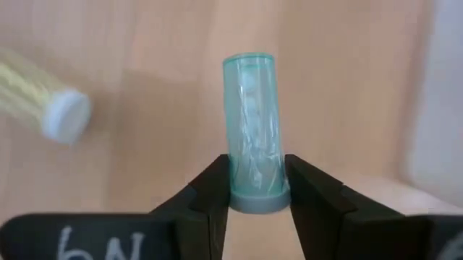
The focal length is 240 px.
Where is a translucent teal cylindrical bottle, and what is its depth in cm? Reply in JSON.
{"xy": [257, 177], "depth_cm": 9.1}
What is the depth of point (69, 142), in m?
0.114
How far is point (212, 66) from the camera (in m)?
0.147
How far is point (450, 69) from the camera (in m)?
0.186
